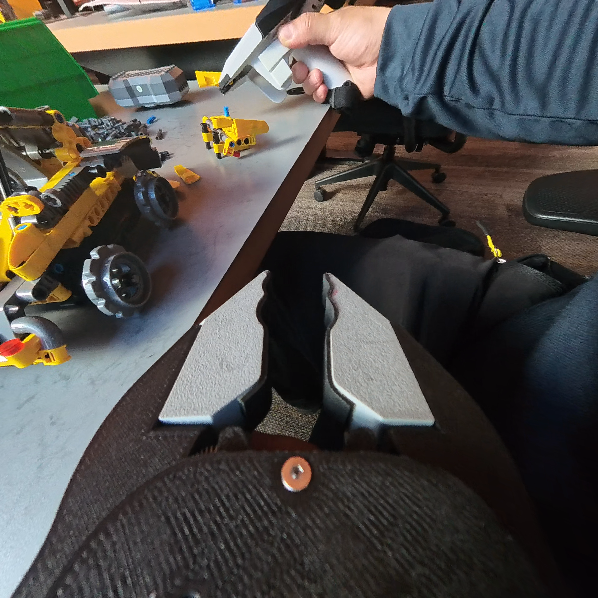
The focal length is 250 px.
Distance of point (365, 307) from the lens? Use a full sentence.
The estimated depth of point (365, 307) from the camera is 104 mm.

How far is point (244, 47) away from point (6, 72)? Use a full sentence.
The Euclidean distance from point (244, 47) to point (6, 72) measures 306 mm.

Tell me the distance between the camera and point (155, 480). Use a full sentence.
The range from the camera to point (155, 480) is 49 mm.

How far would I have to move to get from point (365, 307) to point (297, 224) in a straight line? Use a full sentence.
The distance from point (365, 307) to point (297, 224) is 1213 mm.

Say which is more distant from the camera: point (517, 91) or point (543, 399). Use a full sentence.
Of the two, point (517, 91) and point (543, 399), the farther is point (517, 91).

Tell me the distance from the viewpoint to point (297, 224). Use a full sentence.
By my estimate, point (297, 224) is 1256 mm from the camera.

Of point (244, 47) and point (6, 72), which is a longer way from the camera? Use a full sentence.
Of the two, point (244, 47) and point (6, 72), the farther is point (6, 72).

